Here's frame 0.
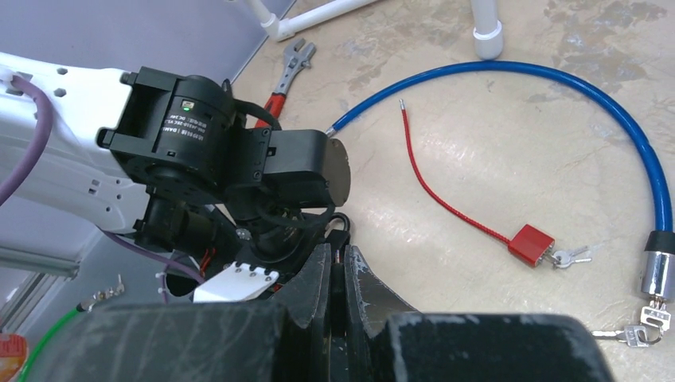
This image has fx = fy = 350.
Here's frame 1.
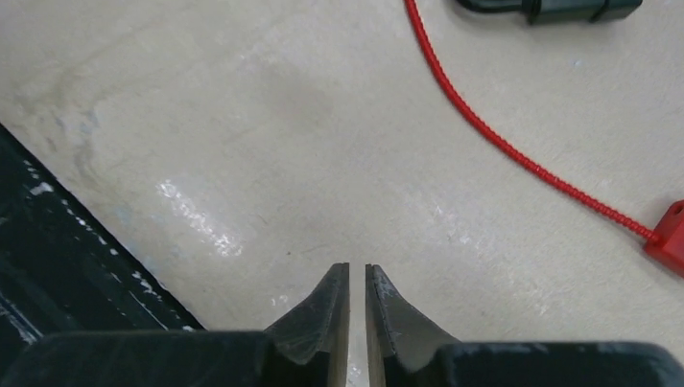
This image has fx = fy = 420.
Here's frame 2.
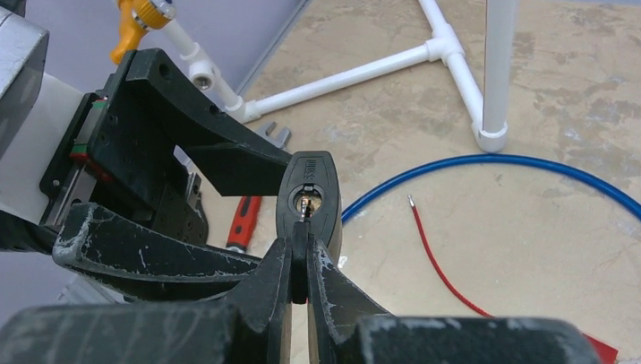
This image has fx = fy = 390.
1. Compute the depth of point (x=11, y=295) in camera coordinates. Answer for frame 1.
It's roughly 228 millimetres from the lens.
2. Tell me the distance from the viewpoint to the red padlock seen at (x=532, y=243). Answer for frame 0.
About 347 millimetres.
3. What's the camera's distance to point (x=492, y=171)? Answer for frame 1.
Its depth is about 215 millimetres.
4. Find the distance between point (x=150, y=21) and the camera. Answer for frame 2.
I'd say 394 millimetres.
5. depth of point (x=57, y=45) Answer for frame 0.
549 millimetres.
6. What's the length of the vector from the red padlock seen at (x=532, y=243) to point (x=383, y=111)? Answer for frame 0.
They're about 274 millimetres apart.
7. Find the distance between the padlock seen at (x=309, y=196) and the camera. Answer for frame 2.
184 millimetres.
